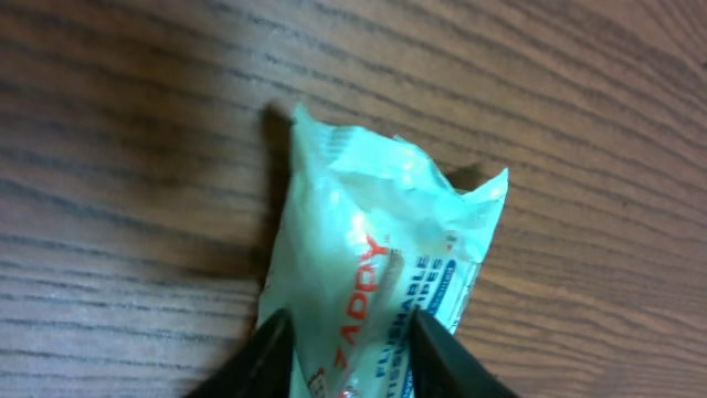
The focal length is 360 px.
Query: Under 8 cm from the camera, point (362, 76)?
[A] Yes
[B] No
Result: [B] No
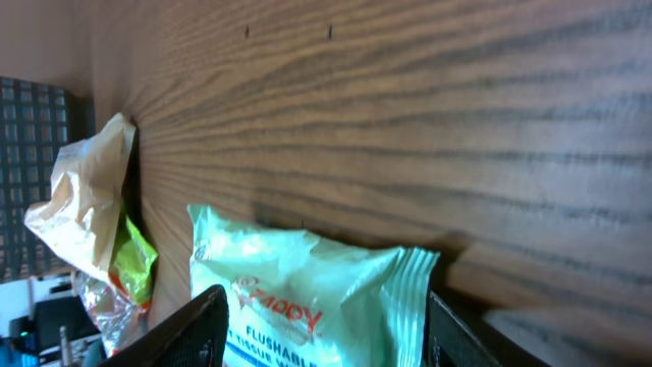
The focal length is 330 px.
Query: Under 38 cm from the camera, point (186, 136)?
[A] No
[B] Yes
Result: [B] Yes
